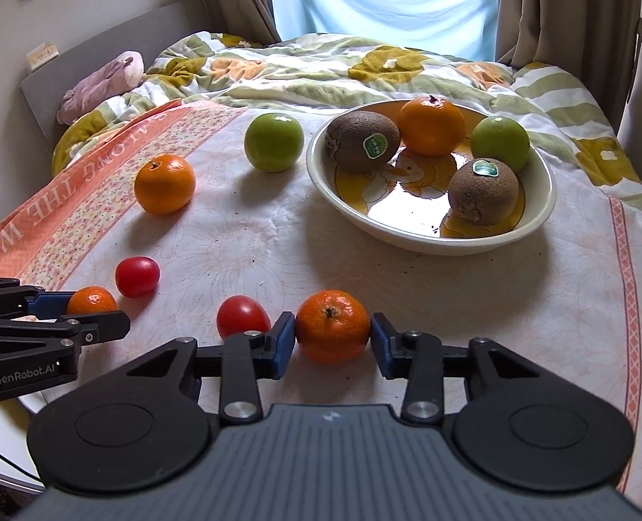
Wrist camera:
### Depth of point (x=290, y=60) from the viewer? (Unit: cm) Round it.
~100 centimeters.

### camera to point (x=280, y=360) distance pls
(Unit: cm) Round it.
~11 centimeters.

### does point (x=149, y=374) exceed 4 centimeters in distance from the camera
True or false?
True.

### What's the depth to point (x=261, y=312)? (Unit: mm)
~164 millimeters.

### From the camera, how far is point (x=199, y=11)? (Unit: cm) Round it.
~120 centimeters.

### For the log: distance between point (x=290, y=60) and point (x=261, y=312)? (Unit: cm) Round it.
~114 centimeters.

